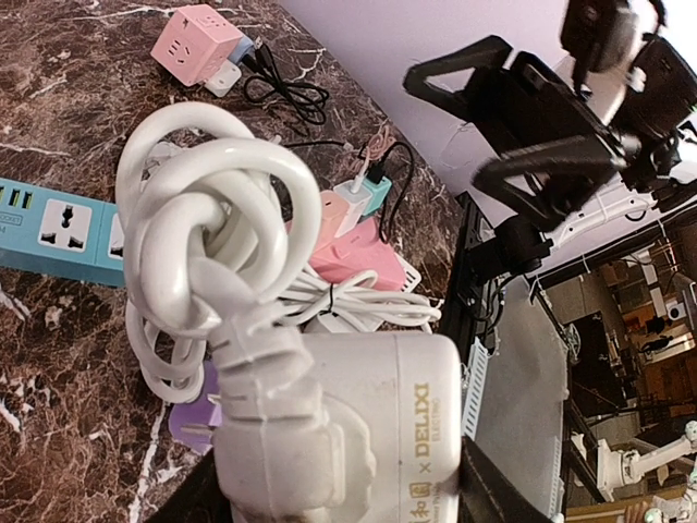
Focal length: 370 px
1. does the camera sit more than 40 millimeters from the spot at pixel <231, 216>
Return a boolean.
true
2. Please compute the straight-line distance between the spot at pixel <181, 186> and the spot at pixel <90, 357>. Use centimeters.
Estimated: 20.6 centimeters.
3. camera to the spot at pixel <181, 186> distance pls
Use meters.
About 0.070 meters from the camera.
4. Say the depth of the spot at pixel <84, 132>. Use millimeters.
Depth: 254 millimeters.
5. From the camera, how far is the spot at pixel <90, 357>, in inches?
The depth is 8.1 inches.
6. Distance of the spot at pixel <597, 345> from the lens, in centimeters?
Roughly 285.2 centimeters from the viewpoint.
